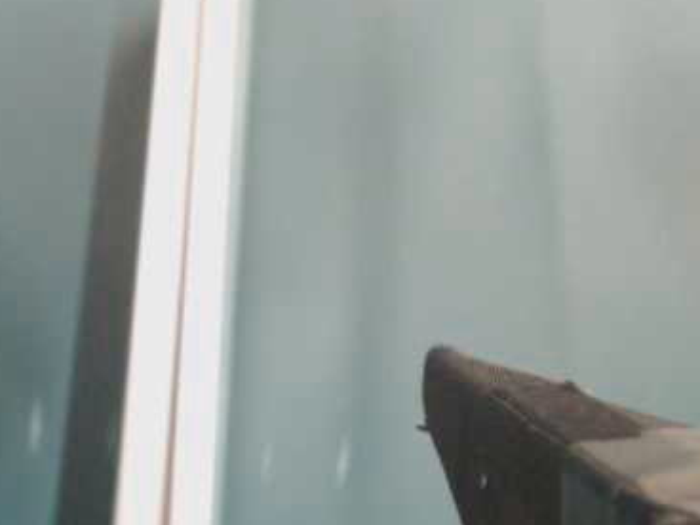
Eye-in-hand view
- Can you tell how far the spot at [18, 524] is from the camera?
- approximately 16.8 inches
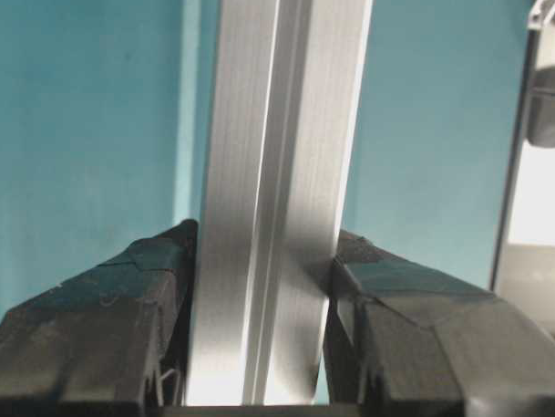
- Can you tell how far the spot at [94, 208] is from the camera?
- approximately 19.6 inches
